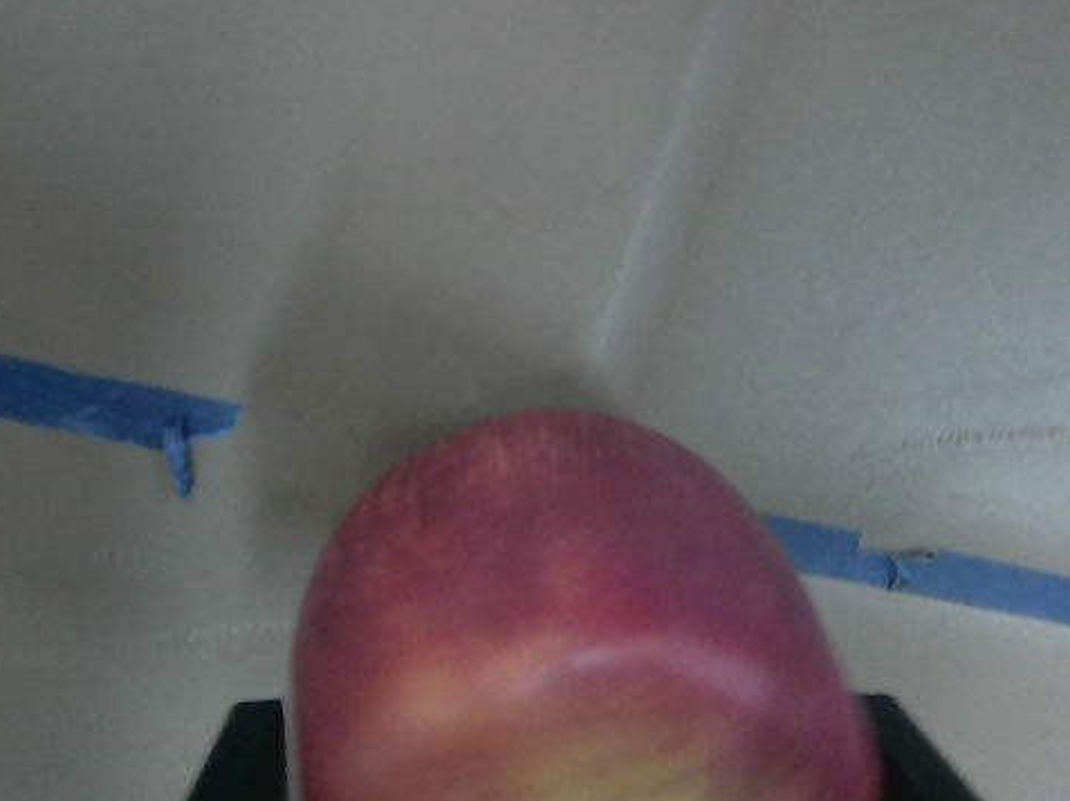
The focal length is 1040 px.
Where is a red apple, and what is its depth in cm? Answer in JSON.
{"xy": [568, 685], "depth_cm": 11.9}
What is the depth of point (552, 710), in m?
0.118
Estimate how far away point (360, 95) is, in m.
0.146
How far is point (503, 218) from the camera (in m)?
0.155
